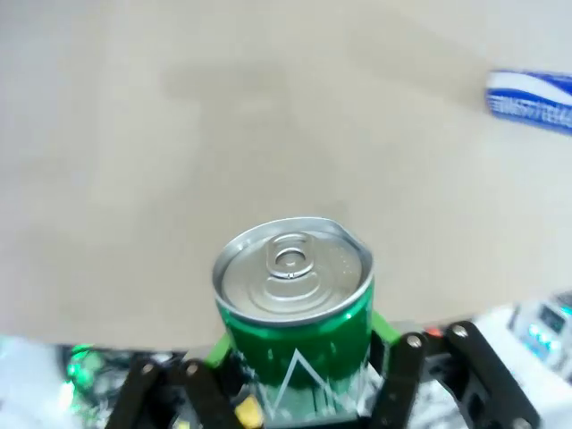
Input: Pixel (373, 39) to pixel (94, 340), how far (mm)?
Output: 348 millimetres.
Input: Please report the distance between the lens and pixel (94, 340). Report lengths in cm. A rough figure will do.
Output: 25 centimetres.
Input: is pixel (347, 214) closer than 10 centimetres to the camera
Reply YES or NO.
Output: NO.
